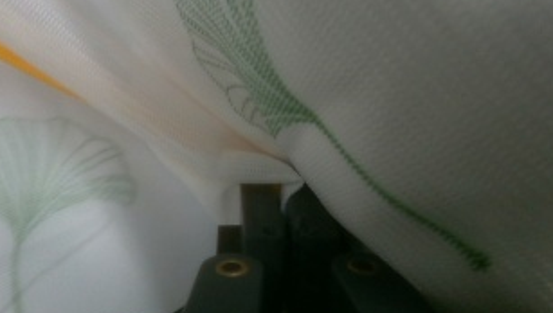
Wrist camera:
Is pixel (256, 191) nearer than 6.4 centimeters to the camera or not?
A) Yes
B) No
B)
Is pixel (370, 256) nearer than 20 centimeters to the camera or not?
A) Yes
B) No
A)
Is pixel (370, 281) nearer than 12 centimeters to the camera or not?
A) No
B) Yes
B)
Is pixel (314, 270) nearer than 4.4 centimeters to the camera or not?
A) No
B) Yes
A)
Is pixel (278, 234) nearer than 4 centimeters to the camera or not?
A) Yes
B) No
B)
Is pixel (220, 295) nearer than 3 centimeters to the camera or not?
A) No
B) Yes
A)
